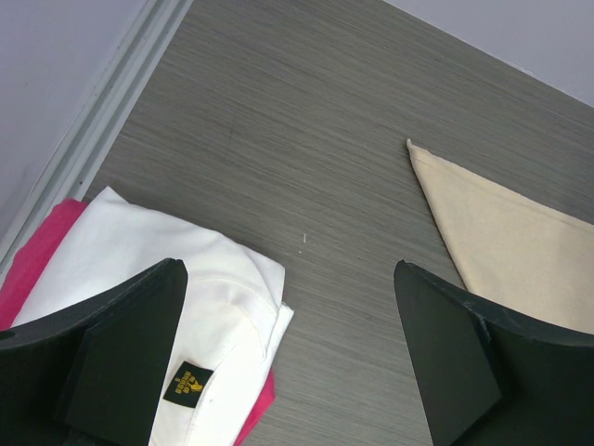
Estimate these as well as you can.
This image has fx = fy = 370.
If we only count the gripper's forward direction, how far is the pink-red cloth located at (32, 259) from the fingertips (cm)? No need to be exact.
11 cm
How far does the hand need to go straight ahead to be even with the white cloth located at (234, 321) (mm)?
70 mm
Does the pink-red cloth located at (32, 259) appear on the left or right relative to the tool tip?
left
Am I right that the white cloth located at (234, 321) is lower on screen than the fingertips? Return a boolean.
true
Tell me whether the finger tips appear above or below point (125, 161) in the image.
below
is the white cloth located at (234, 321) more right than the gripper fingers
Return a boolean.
false
